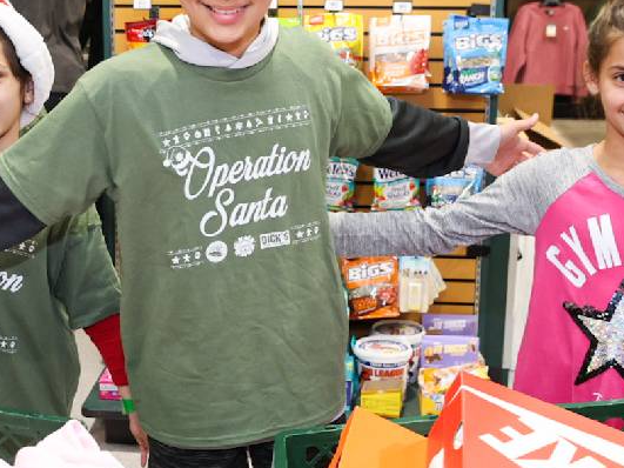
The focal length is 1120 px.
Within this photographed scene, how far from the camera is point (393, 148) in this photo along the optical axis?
185 centimetres

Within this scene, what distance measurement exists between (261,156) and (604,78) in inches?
24.7

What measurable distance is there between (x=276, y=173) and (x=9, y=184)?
380 millimetres

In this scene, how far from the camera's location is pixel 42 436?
1.37 m

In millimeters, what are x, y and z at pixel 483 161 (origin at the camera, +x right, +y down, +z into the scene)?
(291, -123, 1935)

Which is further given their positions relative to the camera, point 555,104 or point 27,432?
point 555,104

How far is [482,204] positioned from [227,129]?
1.65ft

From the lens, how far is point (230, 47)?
1.61 metres

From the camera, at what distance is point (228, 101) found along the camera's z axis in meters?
1.60

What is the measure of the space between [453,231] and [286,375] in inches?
14.6

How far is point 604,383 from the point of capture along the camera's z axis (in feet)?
5.92

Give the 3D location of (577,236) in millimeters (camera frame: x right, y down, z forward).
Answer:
(419, 5, 1807)

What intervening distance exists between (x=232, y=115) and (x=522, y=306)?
11.6 feet

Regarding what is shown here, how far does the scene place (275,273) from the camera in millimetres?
1635

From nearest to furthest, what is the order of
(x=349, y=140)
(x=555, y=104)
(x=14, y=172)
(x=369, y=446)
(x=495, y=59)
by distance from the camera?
(x=369, y=446) < (x=14, y=172) < (x=349, y=140) < (x=495, y=59) < (x=555, y=104)

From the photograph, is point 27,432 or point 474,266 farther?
point 474,266

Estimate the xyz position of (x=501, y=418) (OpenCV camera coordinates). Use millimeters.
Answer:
(184, 180, 1107)

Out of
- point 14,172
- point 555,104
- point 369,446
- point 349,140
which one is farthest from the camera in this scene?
point 555,104

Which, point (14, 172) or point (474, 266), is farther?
point (474, 266)

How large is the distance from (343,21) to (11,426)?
6.75 feet

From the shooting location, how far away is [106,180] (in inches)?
62.5

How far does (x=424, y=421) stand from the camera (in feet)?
4.41

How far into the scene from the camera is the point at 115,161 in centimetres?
157
